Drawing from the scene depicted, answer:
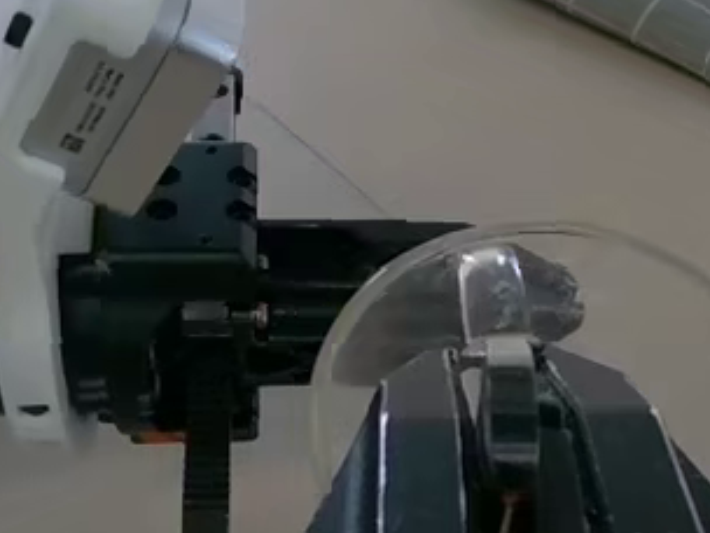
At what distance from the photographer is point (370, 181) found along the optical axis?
15.44 inches

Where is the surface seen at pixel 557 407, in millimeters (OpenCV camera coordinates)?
(18, 12, 79)

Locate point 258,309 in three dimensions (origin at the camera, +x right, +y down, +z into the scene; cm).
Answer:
(-2.0, 0.9, 19.3)

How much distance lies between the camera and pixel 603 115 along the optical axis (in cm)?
45.2

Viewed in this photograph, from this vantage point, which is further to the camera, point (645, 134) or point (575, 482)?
point (645, 134)

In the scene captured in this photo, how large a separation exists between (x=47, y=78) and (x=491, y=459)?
0.10 m

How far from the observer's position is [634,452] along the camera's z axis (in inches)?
2.84

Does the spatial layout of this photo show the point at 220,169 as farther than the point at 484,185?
No

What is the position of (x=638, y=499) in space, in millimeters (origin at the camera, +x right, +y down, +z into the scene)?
(21, 17, 67)

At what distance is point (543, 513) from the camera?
0.07m

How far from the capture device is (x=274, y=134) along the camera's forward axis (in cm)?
41.2

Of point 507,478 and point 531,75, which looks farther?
point 531,75

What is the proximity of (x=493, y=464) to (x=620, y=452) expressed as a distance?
10 millimetres

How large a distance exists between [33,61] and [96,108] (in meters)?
0.01

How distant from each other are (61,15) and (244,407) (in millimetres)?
90

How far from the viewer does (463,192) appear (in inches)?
15.38

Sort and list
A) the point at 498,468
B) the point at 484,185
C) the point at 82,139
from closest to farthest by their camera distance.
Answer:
the point at 498,468 → the point at 82,139 → the point at 484,185

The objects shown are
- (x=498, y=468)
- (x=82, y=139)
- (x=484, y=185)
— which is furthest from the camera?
(x=484, y=185)

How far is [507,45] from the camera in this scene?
49.5cm

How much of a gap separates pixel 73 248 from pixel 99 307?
0.040ft

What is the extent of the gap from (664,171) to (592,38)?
0.396 feet

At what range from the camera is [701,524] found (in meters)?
0.07

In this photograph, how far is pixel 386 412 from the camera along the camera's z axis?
79 millimetres
